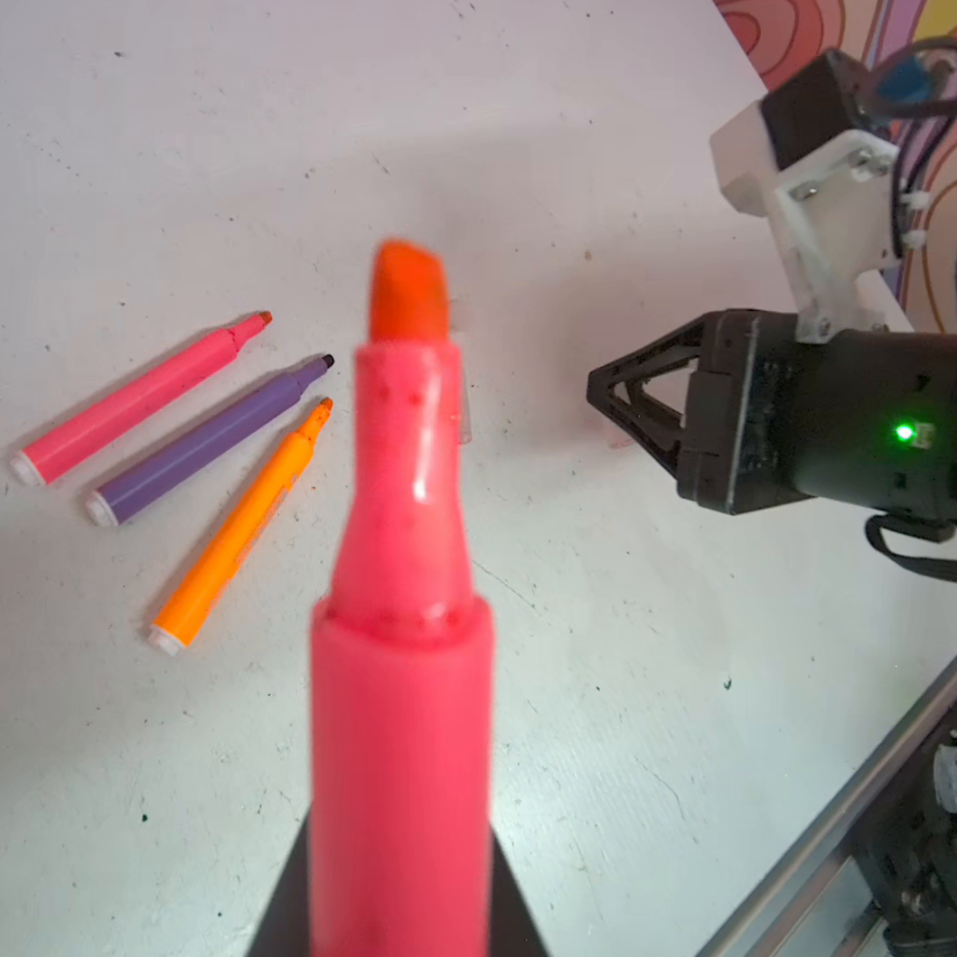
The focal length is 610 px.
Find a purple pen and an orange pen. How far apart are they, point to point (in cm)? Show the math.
Purple pen: at (159, 473), depth ~ 24.0 cm
Orange pen: at (195, 597), depth ~ 23.0 cm
Offset in the image plane ~ 4.7 cm
Depth offset = 24.0 - 23.0 = 1.0 cm
Total distance = sqrt(offset in the image plane**2 + depth offset**2) = sqrt(4.7**2 + 1.0**2) = 4.8 cm
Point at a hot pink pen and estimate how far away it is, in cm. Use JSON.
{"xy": [399, 865], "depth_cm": 5.1}
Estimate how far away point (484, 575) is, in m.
0.293
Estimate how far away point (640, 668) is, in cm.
30.9
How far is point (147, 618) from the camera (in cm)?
23.3
